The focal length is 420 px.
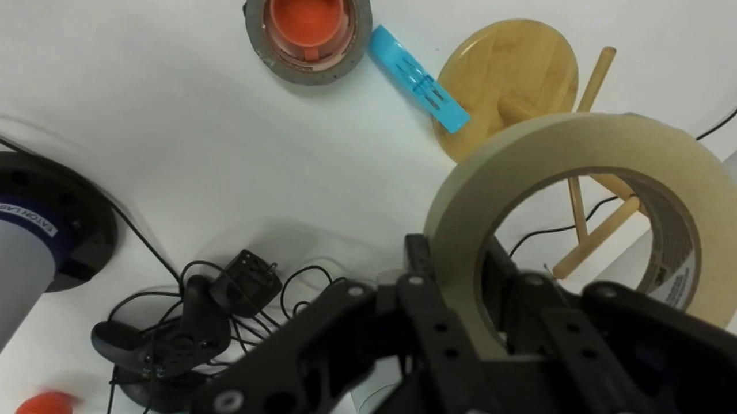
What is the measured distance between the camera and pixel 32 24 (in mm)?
353

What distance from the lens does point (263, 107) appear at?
0.42m

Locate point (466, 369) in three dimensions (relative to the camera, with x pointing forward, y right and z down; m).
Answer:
(0.083, 0.019, 0.032)

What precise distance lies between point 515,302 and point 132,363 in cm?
52.2

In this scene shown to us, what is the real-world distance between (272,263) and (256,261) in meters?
0.03

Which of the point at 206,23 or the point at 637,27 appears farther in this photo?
the point at 637,27

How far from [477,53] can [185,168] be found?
31.7 centimetres

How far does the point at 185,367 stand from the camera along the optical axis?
51.8cm

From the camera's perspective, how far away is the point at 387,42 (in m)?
0.39

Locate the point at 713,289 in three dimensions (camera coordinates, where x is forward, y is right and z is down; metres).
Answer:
(0.147, 0.119, 0.028)

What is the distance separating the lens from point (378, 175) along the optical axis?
48.4cm

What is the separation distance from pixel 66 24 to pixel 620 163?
1.402 ft

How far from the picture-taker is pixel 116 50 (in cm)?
37.3

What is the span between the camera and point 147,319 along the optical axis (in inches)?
20.61

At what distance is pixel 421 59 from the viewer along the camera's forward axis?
1.392ft

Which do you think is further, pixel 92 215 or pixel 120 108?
pixel 92 215
